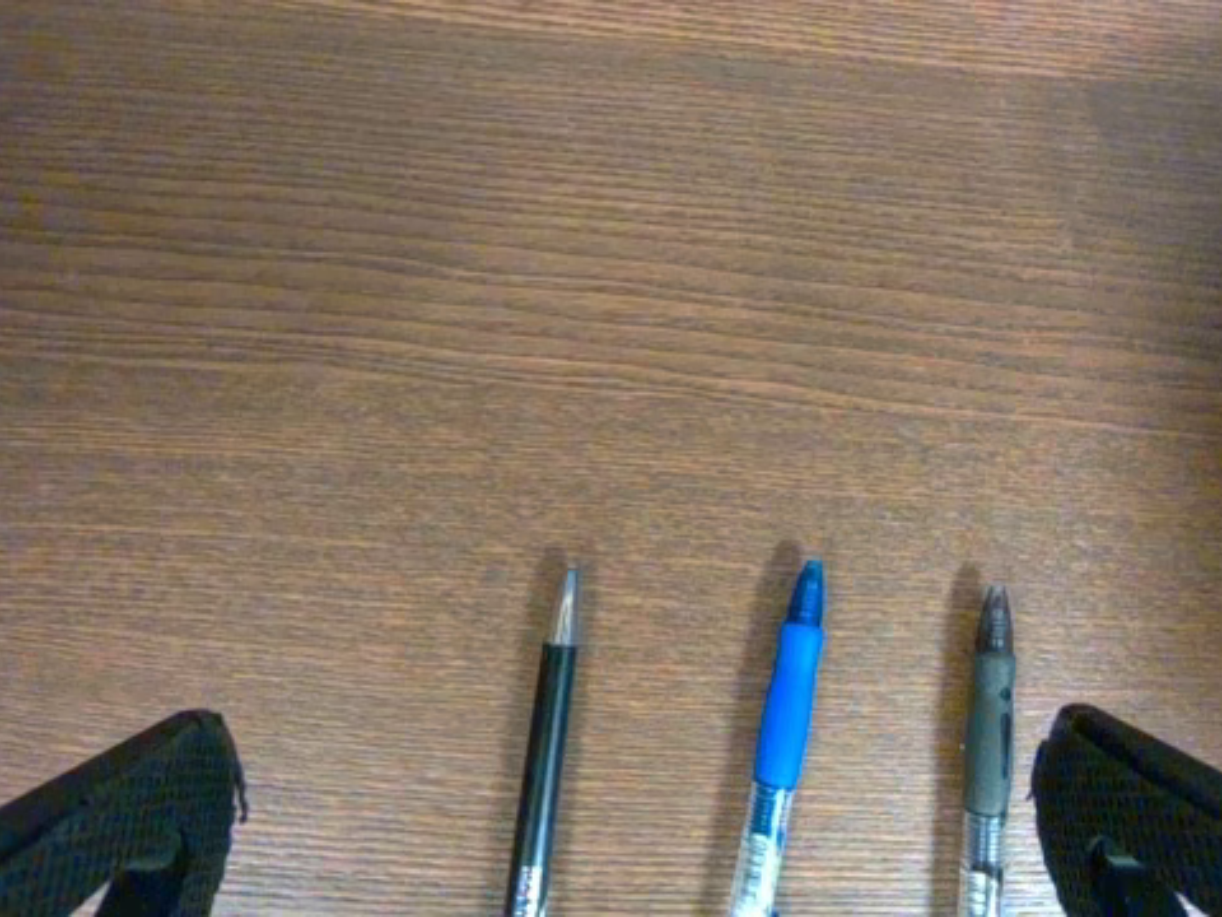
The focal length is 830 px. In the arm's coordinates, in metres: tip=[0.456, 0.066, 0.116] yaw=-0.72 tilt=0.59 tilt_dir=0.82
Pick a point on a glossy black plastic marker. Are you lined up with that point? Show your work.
Glossy black plastic marker: pixel (551, 717)
Spot straight below the gripper: (635, 652)
Offset right in the picture ≈ -0.022 m
Offset up in the picture ≈ -0.016 m
Picture right, in the arm's axes = (cos(yaw), sin(yaw)) = (cos(-0.72), sin(-0.72)) = (0.752, -0.659)
Picture up, in the arm's axes = (-sin(yaw), cos(yaw)) = (0.659, 0.752)
Move = offset right · picture right + offset up · picture up = -0.022 · (0.752, -0.659) + (-0.016) · (0.659, 0.752) = (-0.027, 0.002) m
Target = tip + move = (0.456, 0.066) + (-0.027, 0.002) = (0.429, 0.068) m
Distance to move = √((-0.027)² + 0.002²) = 0.027 m
Lined up (within 0.02 m)? 0.027 ≥ 0.02, so no
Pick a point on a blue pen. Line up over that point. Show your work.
Blue pen: pixel (787, 709)
Spot straight below the gripper: (635, 652)
Offset right in the picture ≈ 0.039 m
Offset up in the picture ≈ -0.014 m
Picture right, in the arm's axes = (cos(yaw), sin(yaw)) = (cos(-0.72), sin(-0.72)) = (0.752, -0.659)
Picture up, in the arm's axes = (-sin(yaw), cos(yaw)) = (0.659, 0.752)
Move = offset right · picture right + offset up · picture up = 0.039 · (0.752, -0.659) + (-0.014) · (0.659, 0.752) = (0.020, -0.036) m
Target = tip + move = (0.456, 0.066) + (0.020, -0.036) = (0.476, 0.030) m
Distance to move = √(0.020² + (-0.036)²) = 0.041 m
Lined up to begin with (within 0.02 m)? 0.041 ≥ 0.02, so no
